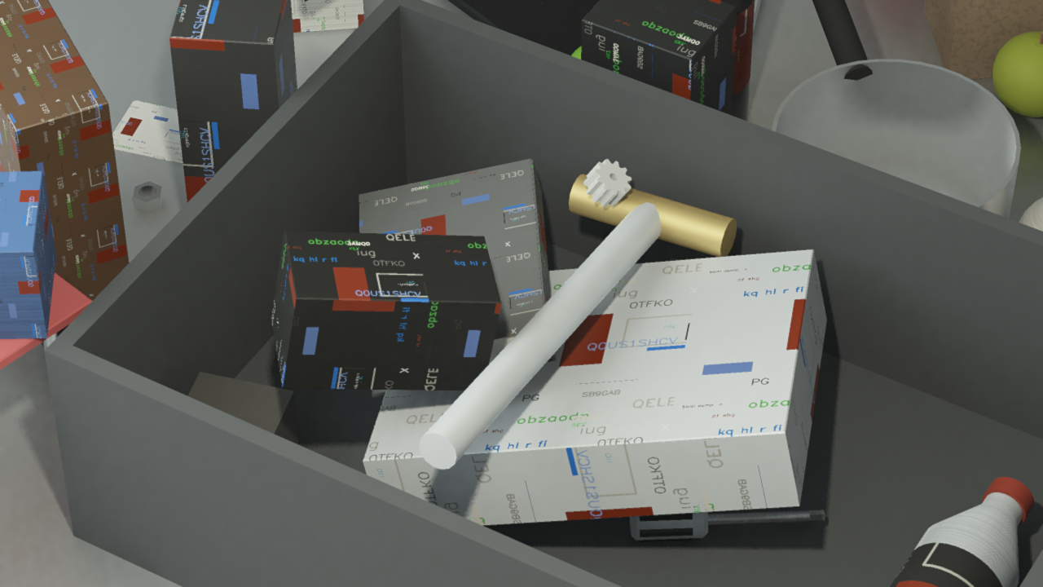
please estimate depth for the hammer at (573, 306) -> I'd say 6.5ft.
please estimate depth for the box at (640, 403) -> I'd say 6.4ft.
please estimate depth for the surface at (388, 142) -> I'd say 7.3ft.
